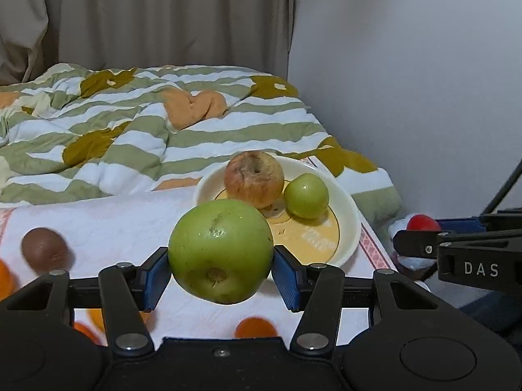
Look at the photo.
Would moving the small green apple @ (x=305, y=194) leftward in the camera view bring it horizontally closer to the large green apple @ (x=221, y=251)? Return JSON.
Answer:
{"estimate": "yes"}
Which sits closer to the frame's left border: the small green apple @ (x=305, y=194) or the brown kiwi? Return JSON.
Answer:
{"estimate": "the brown kiwi"}
Should the camera swing right or left to carry the brown kiwi away from the centre of the view? Return JSON.
Answer:
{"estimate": "right"}
A scan reads the image's pixels row by row starting from the bottom. Which does it reach first, the large green apple @ (x=221, y=251) or the wrinkled red-yellow apple @ (x=254, y=177)? Return JSON.
Answer:
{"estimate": "the large green apple"}
Someone ordered these by distance from the lens, farthest first: the large green apple @ (x=221, y=251), then the brown kiwi. Is that correct or wrong? Return JSON.
Answer:
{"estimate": "wrong"}
